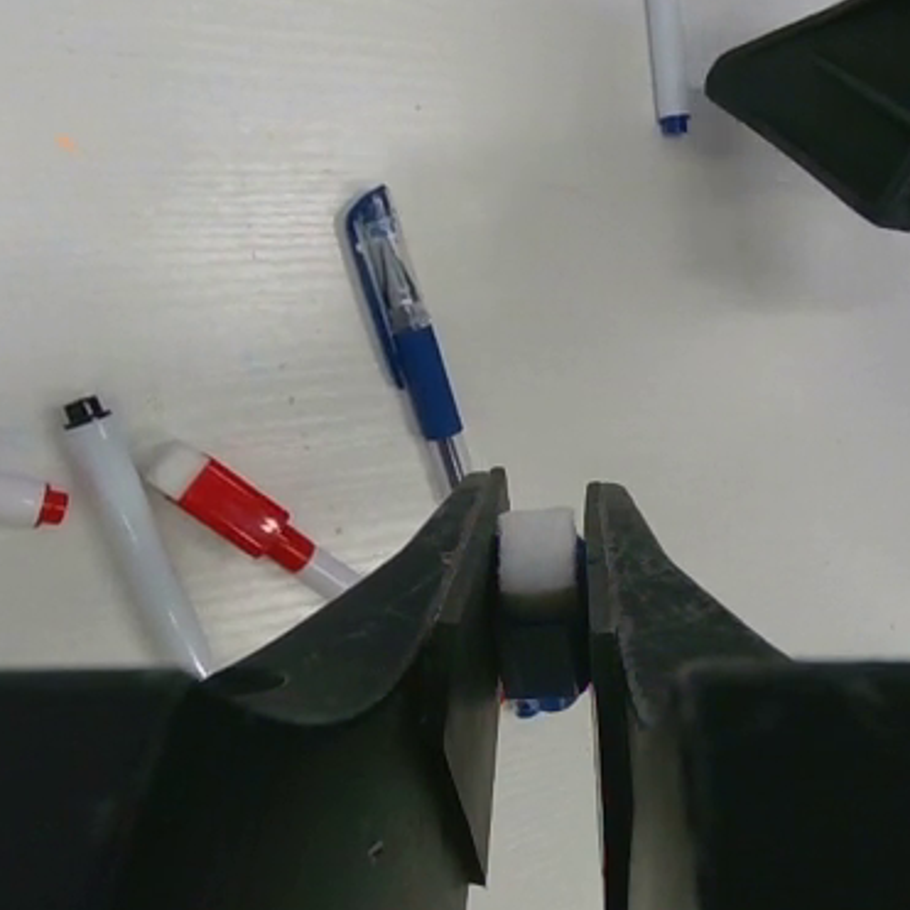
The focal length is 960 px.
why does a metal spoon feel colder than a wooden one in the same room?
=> Metal conducts heat away from your hand faster than wood does, even though both are at the same temperature.
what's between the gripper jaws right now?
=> A dark blue piece with a white, fuzzy-looking tip
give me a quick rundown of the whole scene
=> A dark gripper is reaching over a pale, lightly textured surface. Several white-bodied markers with red, black or blue ends are scattered around, along with a blue pen with a clear section. Another dark pointed part shows at the top right.
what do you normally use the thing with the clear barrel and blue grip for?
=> It's normally used for writing in ink on paper.
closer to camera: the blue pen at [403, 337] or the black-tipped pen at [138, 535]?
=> The black-tipped pen is the nearer one.
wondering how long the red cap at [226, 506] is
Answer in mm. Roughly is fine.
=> I'd guess 33 millimetres.
